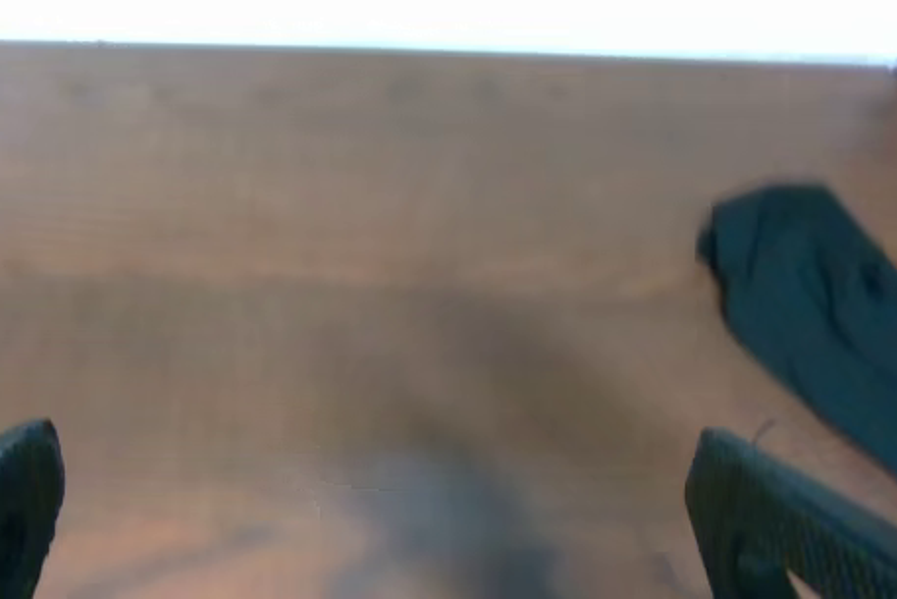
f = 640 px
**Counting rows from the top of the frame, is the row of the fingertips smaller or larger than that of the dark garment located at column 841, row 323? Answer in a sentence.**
The row number is larger for the fingertips.

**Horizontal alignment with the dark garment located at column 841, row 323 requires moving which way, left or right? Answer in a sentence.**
With respect to the fingers, the dark garment located at column 841, row 323 is located on the right.

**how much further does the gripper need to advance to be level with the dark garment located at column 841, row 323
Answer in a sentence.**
To be level with the dark garment located at column 841, row 323, the gripper must still advance 279 mm.

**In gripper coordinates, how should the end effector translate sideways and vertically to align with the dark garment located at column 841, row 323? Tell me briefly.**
Move the gripper 298 mm right and 144 mm down.

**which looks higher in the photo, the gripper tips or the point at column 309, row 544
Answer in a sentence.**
In the photo, the gripper tips appear higher than the point at column 309, row 544.

